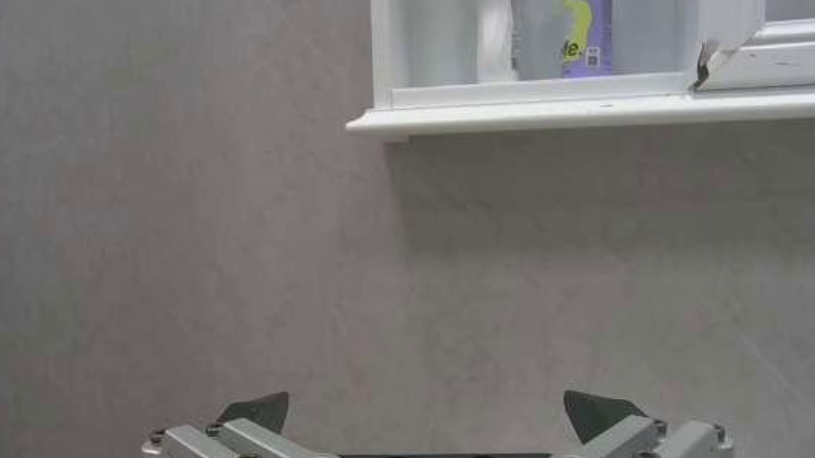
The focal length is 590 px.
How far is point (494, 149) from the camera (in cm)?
62.1
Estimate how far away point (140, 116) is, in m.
0.715
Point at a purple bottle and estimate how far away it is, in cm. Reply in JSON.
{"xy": [588, 8], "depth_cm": 50.9}
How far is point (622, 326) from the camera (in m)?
0.615
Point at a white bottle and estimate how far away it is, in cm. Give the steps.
Position in the image: (497, 8)
Edges: (477, 4), (514, 4)
Size in pixels = 514 − 477 = 37 px
Physical size ≈ 3.5 cm
Depth = focal length × physical size ÷ size in pixels = 590 × 3.5 ÷ 37 = 55.8 cm
